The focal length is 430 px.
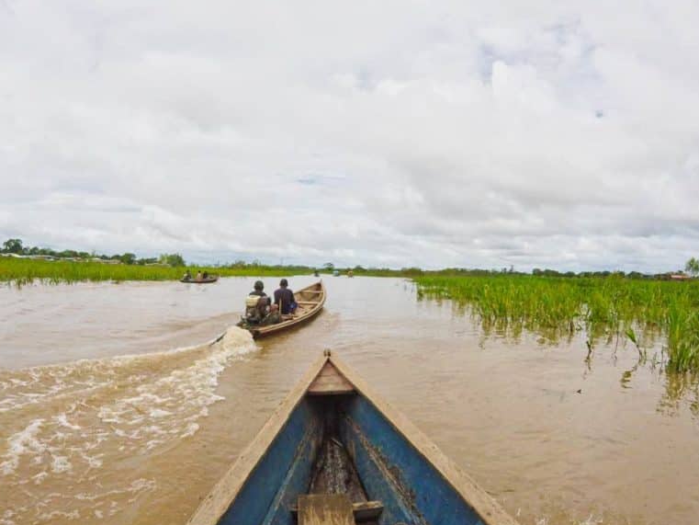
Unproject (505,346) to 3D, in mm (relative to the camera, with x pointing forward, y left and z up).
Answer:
(10629, -3632, -2000)

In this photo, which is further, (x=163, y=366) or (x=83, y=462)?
(x=163, y=366)

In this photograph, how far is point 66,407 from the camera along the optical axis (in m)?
5.14

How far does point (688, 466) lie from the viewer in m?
4.66

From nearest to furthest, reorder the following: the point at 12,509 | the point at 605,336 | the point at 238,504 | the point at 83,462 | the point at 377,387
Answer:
1. the point at 238,504
2. the point at 12,509
3. the point at 83,462
4. the point at 377,387
5. the point at 605,336

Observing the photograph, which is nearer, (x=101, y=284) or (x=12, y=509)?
(x=12, y=509)

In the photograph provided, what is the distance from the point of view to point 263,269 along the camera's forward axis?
77373mm

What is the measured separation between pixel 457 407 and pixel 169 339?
7.34 meters

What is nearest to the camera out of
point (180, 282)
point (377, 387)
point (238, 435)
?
point (238, 435)

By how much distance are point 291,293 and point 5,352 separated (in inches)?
278

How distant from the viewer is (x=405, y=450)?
3.13 m

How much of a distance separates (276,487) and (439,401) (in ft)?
13.0

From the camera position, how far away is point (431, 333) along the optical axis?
1273 centimetres

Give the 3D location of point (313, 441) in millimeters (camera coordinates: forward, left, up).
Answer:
(4050, 351, -1694)

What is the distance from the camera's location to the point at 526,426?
5537mm

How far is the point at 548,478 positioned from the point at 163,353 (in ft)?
22.6

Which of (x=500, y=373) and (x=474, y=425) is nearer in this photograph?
(x=474, y=425)

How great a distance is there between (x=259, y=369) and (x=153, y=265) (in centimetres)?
5411

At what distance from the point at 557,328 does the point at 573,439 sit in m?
8.43

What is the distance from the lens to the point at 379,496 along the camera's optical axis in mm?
3249

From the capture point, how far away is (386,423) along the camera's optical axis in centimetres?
352

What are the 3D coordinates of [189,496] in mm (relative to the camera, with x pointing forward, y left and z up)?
(3530, 1356, -1985)

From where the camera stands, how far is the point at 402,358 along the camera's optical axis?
30.9 feet
